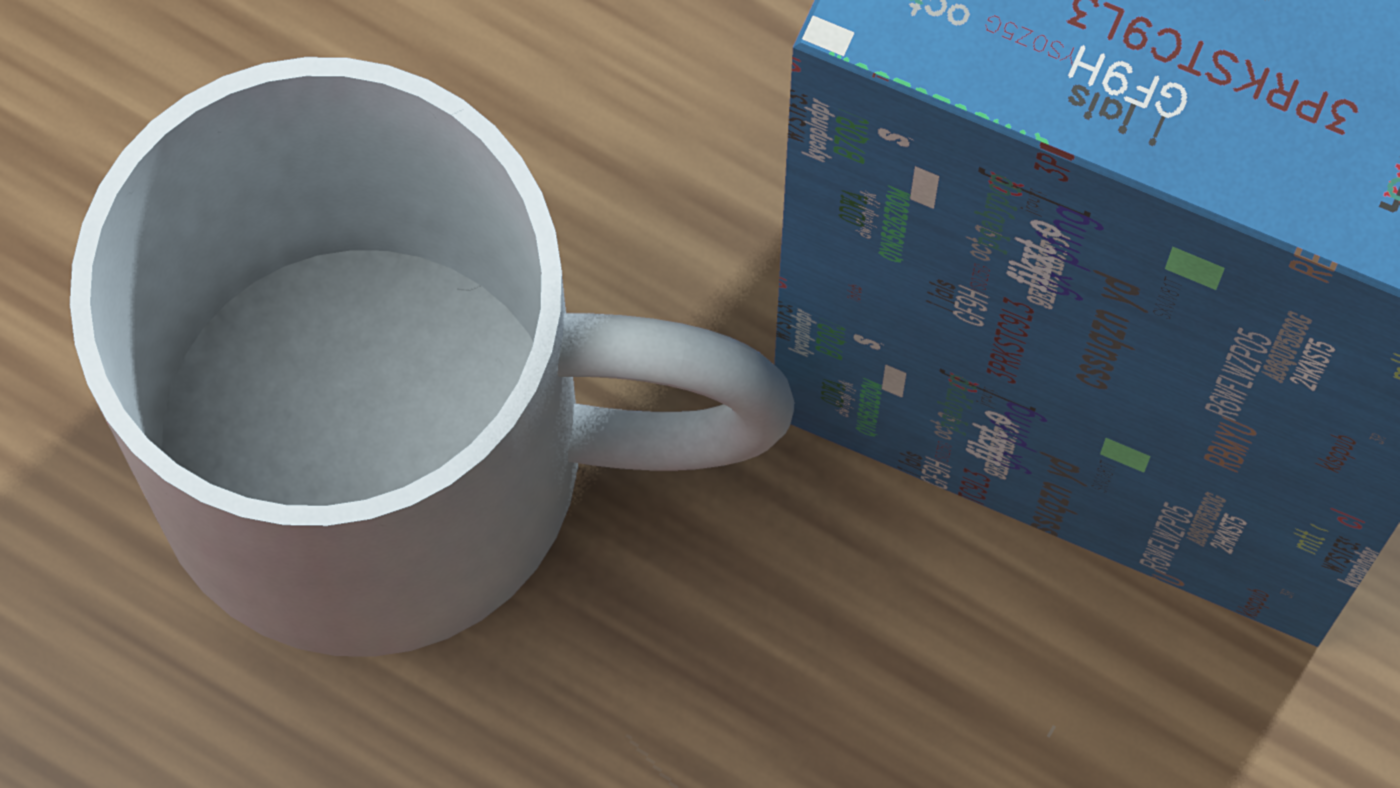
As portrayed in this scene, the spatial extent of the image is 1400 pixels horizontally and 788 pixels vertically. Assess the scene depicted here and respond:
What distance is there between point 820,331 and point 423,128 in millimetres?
71

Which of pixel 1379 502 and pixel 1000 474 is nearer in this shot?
pixel 1379 502

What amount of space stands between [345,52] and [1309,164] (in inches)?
9.70

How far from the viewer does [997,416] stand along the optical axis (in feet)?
2.183

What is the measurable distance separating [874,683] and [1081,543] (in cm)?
4.3

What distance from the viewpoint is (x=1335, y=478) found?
0.621 m

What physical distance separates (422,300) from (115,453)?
2.35 inches

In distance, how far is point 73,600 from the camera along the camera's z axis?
714mm

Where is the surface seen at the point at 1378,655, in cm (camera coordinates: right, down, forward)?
(11.6, 4.5, 71.2)

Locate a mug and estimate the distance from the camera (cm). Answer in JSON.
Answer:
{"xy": [366, 356], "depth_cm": 72.2}

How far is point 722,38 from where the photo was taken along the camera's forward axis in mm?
743

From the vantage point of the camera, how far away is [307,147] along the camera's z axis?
2.213ft

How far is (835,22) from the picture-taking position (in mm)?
550

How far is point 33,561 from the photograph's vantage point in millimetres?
716

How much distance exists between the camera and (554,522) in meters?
0.708

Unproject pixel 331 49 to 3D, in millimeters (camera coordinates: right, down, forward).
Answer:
(-66, -62, 742)

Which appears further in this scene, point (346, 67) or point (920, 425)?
point (920, 425)

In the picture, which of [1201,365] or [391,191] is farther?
[391,191]
